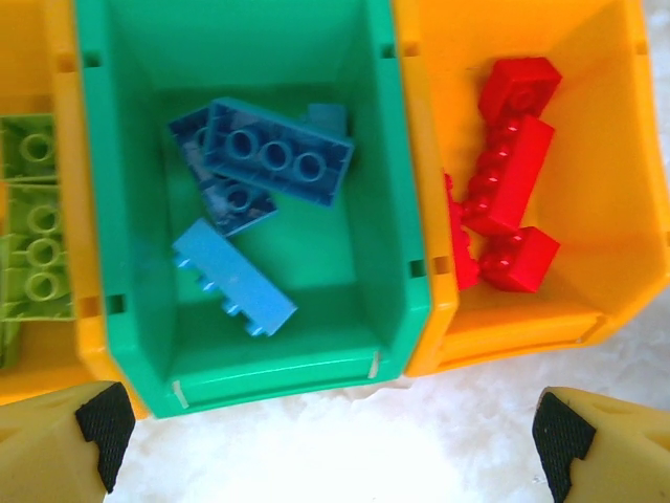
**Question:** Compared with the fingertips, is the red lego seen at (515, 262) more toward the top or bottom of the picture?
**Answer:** top

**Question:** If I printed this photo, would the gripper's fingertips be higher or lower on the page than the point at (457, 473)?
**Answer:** higher

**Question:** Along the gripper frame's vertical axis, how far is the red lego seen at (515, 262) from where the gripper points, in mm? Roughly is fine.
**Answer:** 28 down

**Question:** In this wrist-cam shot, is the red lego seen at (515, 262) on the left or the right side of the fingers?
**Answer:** right

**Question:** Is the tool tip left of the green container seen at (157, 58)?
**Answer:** nope

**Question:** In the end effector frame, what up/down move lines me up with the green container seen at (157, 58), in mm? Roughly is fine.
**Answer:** 71 up

